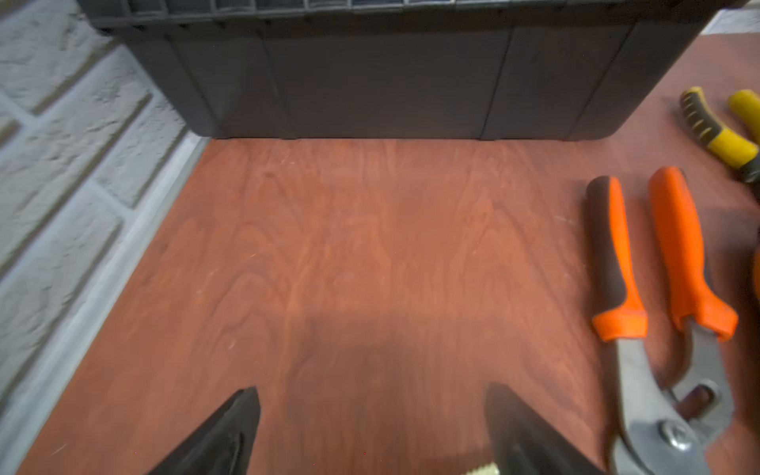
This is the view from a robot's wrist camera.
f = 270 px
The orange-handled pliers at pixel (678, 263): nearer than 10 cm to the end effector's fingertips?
no
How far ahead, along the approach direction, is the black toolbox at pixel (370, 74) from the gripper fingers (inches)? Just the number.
6.4
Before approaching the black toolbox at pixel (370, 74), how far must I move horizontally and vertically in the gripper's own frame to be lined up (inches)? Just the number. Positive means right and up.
[-0.1, 4.1]
